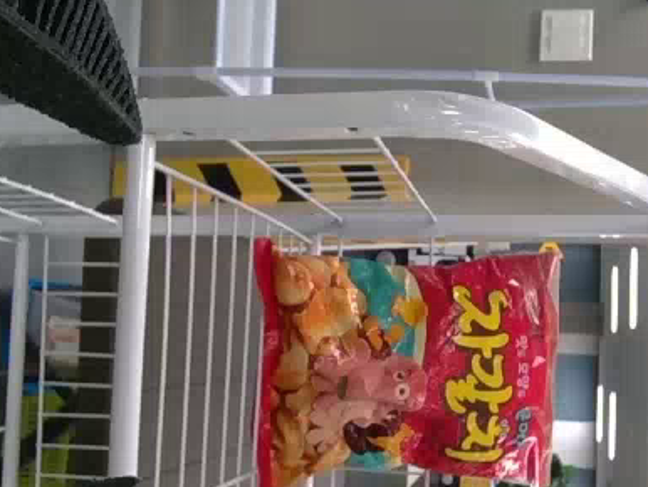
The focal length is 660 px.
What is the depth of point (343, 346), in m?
0.43
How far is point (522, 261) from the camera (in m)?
0.49
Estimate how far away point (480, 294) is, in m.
0.46
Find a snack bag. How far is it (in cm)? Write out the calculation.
Position in the image: (398, 365)
Edge pixels: (264, 371), (553, 371)
Size in pixels = 553 − 264 = 289 px
Actual size ≈ 20.8 cm
Depth = focal length × actual size ÷ size in pixels = 660 × 20.8 ÷ 289 = 47.5 cm
